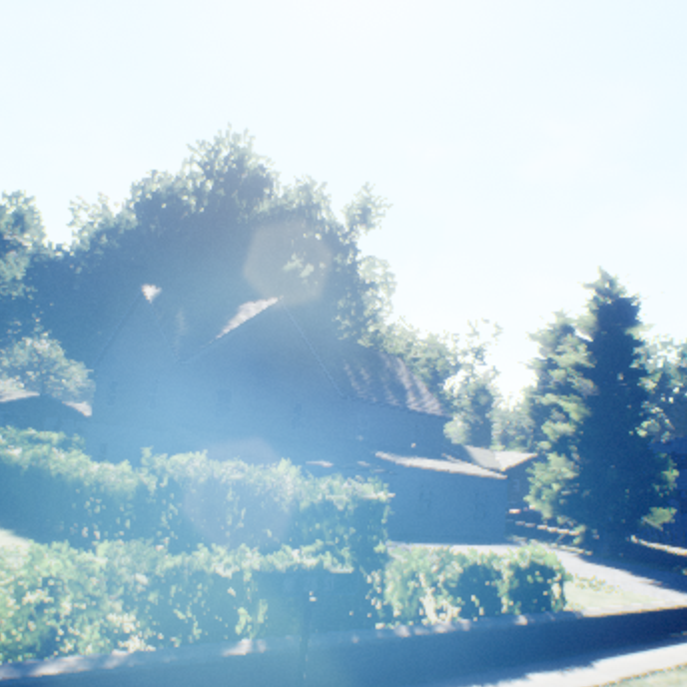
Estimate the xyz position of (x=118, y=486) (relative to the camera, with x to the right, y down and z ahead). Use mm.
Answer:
(-6086, 3845, 16447)

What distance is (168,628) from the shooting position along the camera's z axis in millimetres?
7818

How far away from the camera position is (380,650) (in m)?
9.63

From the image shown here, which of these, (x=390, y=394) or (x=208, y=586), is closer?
(x=208, y=586)

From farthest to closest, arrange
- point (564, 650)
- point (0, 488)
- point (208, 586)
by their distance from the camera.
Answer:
1. point (0, 488)
2. point (564, 650)
3. point (208, 586)

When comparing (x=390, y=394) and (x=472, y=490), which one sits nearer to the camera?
(x=472, y=490)

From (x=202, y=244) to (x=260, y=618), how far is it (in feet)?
134

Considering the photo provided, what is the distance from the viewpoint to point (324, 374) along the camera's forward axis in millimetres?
36270

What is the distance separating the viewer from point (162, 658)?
23.3 ft

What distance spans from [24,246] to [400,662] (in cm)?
6700

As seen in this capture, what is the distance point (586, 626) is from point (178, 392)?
2073 centimetres

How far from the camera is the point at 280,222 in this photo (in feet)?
164

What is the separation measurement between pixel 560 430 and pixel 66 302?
1405 inches

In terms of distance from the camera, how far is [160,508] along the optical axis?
47.7 feet

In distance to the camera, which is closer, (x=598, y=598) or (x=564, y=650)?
(x=564, y=650)

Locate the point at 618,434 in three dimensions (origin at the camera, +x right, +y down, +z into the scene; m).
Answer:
(14.63, 5.01, 36.70)

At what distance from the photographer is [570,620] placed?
13.5m

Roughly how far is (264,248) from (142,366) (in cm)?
2221

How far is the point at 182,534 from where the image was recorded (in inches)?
548

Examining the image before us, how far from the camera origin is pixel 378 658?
9587 mm

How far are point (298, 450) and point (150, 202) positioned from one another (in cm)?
2995

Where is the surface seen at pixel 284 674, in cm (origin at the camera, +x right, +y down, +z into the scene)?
(-82, 441, 833)

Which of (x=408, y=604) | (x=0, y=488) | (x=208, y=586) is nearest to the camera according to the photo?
(x=208, y=586)
